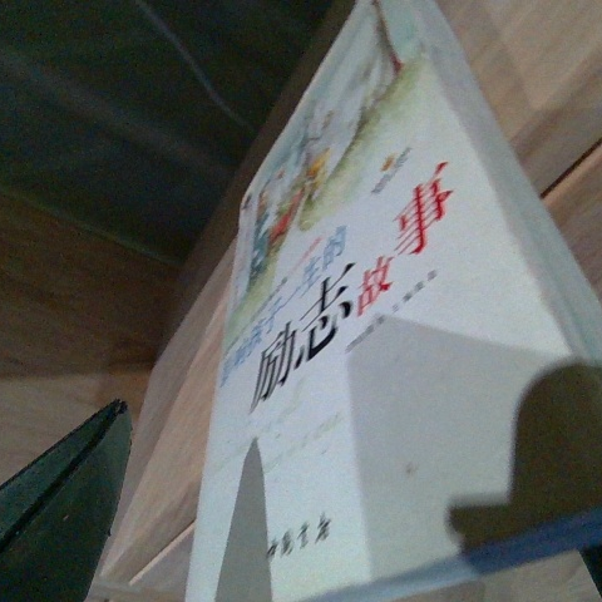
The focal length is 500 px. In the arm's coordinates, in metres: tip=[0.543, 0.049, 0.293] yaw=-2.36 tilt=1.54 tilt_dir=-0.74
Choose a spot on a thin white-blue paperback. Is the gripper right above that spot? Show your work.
Thin white-blue paperback: pixel (390, 289)
Going straight down, the gripper lands at: (348, 426)
Gap right in the image: about 0.022 m
Gap up in the image: about 0.019 m
Image right, in the arm's axes = (cos(yaw), sin(yaw)) = (cos(-2.36), sin(-2.36)) = (-0.710, -0.704)
Image up, in the arm's axes = (-sin(yaw), cos(yaw)) = (0.704, -0.710)
Move = gap right * image right + gap up * image up = 0.022 * (-0.710, -0.704) + 0.019 * (0.704, -0.710) = (-0.002, -0.029) m
New position = tip + move = (0.543, 0.049) + (-0.002, -0.029) = (0.541, 0.020) m
Length of the move = sqrt((-0.002)^2 + (-0.029)^2) = 0.029 m
Lined up (within 0.02 m)? 0.029 >= 0.02, so no
